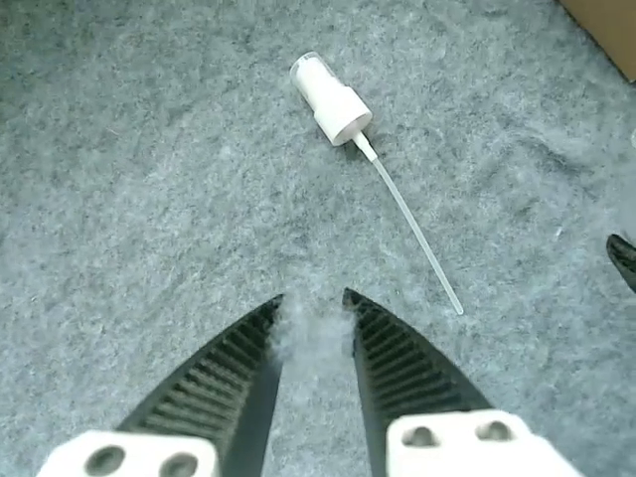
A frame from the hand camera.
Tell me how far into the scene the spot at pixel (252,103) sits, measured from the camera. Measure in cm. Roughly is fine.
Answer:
about 23 cm
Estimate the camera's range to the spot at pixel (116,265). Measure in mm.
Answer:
about 231 mm
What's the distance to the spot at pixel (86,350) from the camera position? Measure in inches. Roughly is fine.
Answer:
about 9 in
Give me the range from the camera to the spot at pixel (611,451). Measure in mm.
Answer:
about 197 mm
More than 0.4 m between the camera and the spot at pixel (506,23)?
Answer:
no
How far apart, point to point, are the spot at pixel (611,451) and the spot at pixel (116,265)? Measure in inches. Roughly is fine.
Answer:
about 10 in
